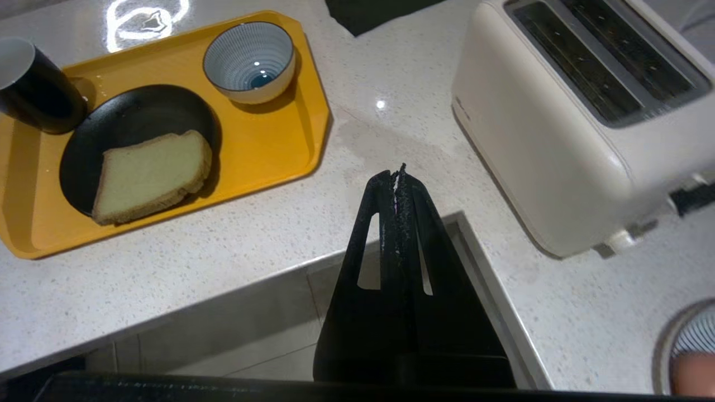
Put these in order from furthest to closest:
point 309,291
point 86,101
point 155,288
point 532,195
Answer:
point 309,291 → point 86,101 → point 155,288 → point 532,195

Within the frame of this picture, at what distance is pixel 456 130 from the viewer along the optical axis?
447mm

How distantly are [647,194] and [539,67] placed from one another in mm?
117

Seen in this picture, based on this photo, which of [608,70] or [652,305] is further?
[652,305]

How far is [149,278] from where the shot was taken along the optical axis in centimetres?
39.8

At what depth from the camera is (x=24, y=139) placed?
475 millimetres

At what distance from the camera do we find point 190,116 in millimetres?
468

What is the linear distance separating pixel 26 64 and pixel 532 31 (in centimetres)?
54.4

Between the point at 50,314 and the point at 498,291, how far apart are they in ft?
1.585

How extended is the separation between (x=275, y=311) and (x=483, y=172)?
970 millimetres

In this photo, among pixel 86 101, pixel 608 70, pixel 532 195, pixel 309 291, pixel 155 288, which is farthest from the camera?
pixel 309 291

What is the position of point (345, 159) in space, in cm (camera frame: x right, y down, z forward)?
(-1.9, -5.2, 44.3)

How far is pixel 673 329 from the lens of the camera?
338mm

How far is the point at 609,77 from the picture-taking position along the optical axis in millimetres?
264

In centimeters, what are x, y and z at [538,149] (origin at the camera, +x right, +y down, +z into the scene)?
(14.7, -4.3, 29.7)

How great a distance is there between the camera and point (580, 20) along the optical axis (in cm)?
28.8

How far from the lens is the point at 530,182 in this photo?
1.067ft

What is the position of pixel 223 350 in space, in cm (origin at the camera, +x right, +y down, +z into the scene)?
(-44.3, 48.0, 115.7)

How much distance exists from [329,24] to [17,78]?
39.2 cm

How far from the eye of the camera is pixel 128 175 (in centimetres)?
41.8

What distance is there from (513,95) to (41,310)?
1.743 feet

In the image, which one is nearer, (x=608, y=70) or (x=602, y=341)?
(x=608, y=70)

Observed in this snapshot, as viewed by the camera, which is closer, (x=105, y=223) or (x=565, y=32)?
(x=565, y=32)
